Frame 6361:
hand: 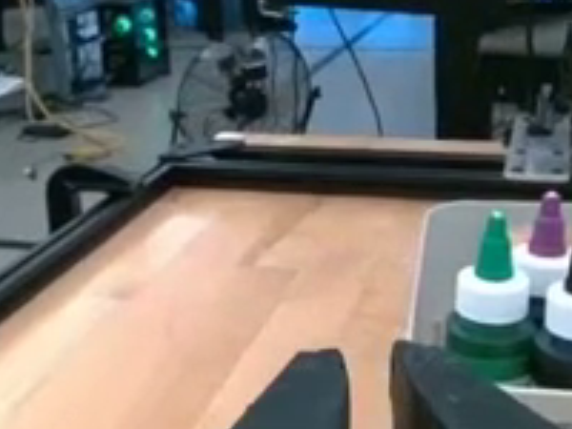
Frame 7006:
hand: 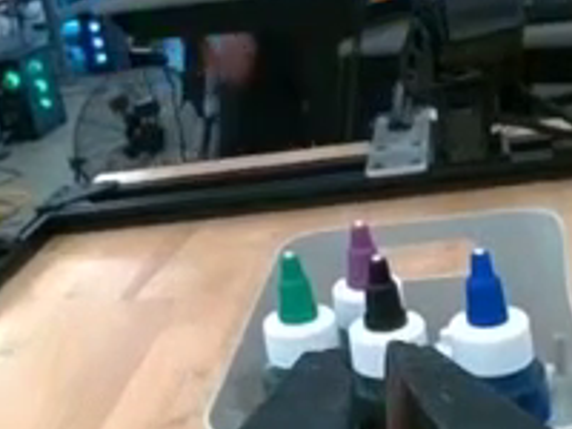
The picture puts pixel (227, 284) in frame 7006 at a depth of 0.66 m.
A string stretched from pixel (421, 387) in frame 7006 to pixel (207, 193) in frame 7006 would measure 0.73 m.
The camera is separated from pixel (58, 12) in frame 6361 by 4.95 m.
